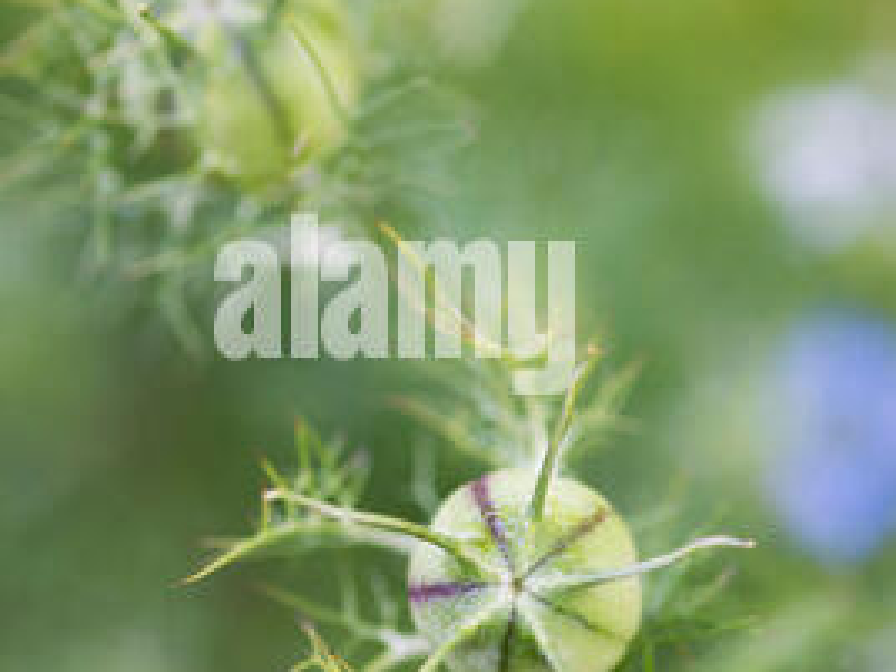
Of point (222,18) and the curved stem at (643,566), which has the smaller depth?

curved stem at (643,566)

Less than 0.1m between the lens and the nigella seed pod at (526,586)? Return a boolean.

False

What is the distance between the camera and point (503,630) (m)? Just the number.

0.221

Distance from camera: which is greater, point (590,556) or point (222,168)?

point (222,168)

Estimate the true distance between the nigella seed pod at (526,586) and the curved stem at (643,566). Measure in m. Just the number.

0.011

